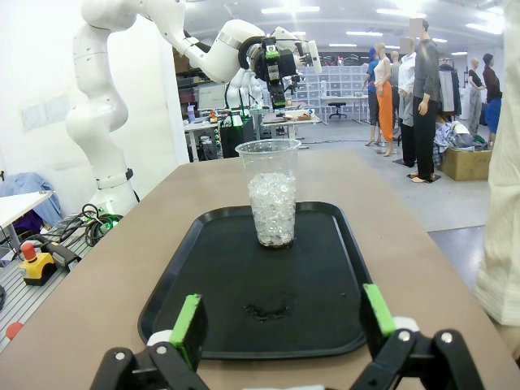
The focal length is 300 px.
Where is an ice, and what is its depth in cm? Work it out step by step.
Position in the image: (271, 190)
Edge pixels: (253, 209), (294, 209)
Size in pixels = 294 - 253 = 41 px
True size ~ 5.6 cm
Distance = focal length * true size / size in pixels = 300 * 5.6 / 41 = 41.0 cm
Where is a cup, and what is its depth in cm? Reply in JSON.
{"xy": [270, 160], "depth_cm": 35.7}
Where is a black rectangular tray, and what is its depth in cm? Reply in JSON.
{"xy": [279, 304], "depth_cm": 30.6}
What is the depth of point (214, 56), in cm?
70.1
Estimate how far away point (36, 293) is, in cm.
55.9
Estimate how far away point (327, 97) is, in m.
5.154
